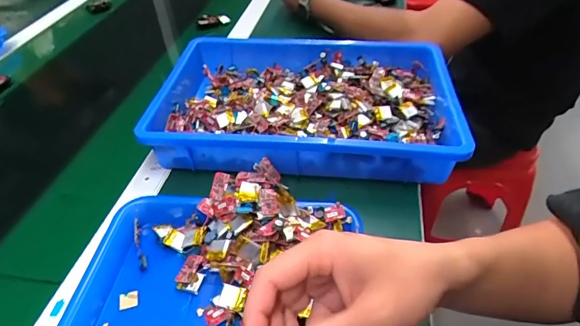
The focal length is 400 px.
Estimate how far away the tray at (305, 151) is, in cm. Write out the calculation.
Endpoints: (134, 125), (475, 144)
True span ≈ 46.2 cm
Span in pixels = sqrt((475 - 134)^2 + (144 - 125)^2) = 342 px
Distance = focal length * true span / span in pixels = 400 * 46.2 / 342 = 54.0 cm
